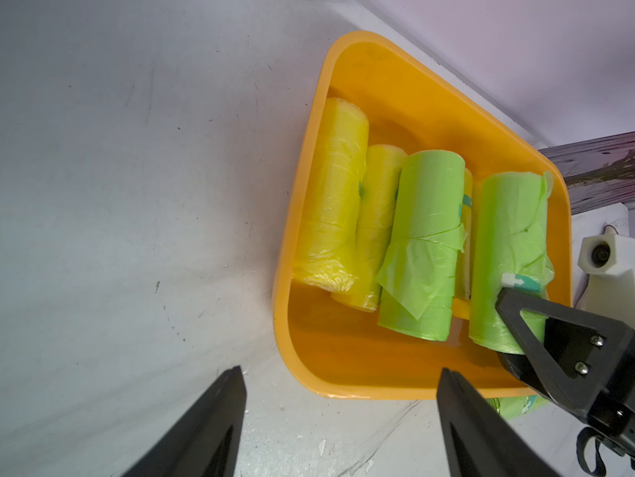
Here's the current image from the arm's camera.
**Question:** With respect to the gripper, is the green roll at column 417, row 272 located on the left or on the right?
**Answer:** The green roll at column 417, row 272 is positioned to the gripper's right.

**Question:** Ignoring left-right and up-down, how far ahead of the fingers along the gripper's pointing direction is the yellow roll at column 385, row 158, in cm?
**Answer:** The approach-axis offset between the TCP and the yellow roll at column 385, row 158 is 16.8 cm.

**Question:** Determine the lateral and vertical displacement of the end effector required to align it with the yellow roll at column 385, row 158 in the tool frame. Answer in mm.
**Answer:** Aligning the claw with the yellow roll at column 385, row 158 in the gripper frame takes 28 mm right and 40 mm up.

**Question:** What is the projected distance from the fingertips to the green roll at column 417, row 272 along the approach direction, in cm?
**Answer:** In the gripper's forward direction, the gap from the tips to the green roll at column 417, row 272 measures 8.6 cm.

